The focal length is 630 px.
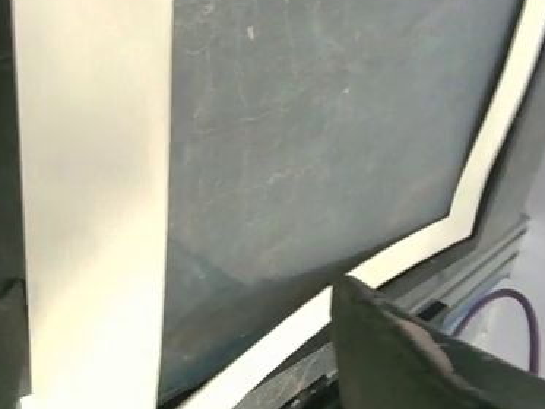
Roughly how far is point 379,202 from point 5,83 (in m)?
0.254

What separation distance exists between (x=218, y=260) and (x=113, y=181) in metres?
0.080

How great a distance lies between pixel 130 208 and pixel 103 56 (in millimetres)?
54

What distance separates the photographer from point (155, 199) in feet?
0.696

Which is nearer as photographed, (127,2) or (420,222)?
(127,2)

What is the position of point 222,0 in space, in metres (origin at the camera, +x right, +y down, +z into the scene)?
(-0.016, -0.065, 0.203)

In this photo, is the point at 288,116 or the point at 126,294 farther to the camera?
the point at 288,116

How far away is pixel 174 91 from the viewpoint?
20.1cm

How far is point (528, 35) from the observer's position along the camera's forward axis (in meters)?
0.442

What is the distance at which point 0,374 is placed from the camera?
118 millimetres

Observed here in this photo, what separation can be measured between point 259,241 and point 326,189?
5.0 centimetres

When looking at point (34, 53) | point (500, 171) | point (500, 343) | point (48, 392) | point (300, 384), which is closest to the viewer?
point (34, 53)

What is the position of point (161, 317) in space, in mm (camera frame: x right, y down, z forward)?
(-44, 44, 243)

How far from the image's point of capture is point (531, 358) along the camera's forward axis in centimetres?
73.0

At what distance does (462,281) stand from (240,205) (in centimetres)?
37.7

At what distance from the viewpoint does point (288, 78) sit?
0.249 meters

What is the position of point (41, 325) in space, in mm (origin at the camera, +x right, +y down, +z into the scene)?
(-71, 37, 187)

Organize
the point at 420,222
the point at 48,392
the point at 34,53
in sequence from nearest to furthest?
1. the point at 34,53
2. the point at 48,392
3. the point at 420,222

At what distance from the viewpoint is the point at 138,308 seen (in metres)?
0.227

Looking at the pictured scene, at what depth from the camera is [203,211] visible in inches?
9.38

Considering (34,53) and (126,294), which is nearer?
(34,53)

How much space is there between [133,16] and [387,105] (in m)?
0.183

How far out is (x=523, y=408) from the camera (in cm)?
7.8
